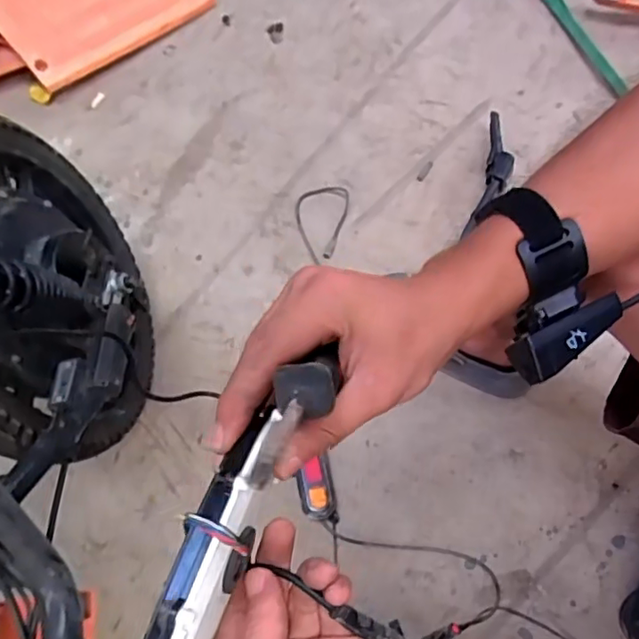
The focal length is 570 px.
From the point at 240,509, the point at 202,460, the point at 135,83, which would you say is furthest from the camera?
the point at 135,83

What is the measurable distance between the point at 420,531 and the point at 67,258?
521 mm

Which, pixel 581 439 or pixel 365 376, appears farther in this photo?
pixel 581 439

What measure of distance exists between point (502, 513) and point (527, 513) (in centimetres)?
3.3

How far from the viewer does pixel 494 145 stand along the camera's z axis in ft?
3.003

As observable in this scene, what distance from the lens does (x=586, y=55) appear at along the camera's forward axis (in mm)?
1006

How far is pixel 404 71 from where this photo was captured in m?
1.067

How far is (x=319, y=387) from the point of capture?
0.236m

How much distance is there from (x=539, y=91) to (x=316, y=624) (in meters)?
0.962

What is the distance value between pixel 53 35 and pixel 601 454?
112.4 centimetres

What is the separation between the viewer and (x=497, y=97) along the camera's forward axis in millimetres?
1003

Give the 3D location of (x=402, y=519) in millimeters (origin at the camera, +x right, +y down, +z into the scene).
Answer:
(112, 271, 722)

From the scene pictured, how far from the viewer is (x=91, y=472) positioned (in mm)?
854

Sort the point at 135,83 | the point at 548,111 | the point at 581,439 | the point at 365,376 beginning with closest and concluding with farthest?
the point at 365,376 → the point at 581,439 → the point at 548,111 → the point at 135,83

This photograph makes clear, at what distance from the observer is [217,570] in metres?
0.223

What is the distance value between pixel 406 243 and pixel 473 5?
0.521 metres

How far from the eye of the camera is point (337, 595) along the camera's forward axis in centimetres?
24.0

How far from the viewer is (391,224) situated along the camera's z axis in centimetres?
92.3

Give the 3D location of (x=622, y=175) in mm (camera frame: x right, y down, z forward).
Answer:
(163, -75, 300)

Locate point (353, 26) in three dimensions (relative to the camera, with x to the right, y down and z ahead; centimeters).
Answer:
(7.9, -48.5, 112.6)

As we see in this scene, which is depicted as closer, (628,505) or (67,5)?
(628,505)

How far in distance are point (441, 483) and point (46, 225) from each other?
0.554 meters

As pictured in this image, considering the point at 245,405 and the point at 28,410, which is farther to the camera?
the point at 28,410
